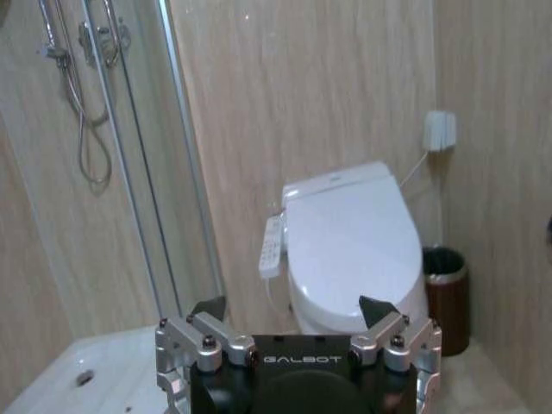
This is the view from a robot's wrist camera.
<question>Report the depth difference of the spot at 265,207 with respect to the brown bin at 445,297.</question>
<answer>27 centimetres.</answer>
<question>Which is at a greater distance from the camera, the spot at 74,374 or the spot at 468,108?</question>
<answer>The spot at 74,374.</answer>
<question>Compare the spot at 103,191 with the spot at 460,174: which one is closer to the camera?</question>
<answer>The spot at 460,174.</answer>
<question>What distance separates the spot at 116,278 from the camera?</question>
<answer>141 centimetres.</answer>
<question>How far does the spot at 116,278 sit from the brown bin at 445,297?</question>
<answer>148 centimetres.</answer>
<question>i need the depth for the spot at 102,280</question>
<answer>141 centimetres.</answer>
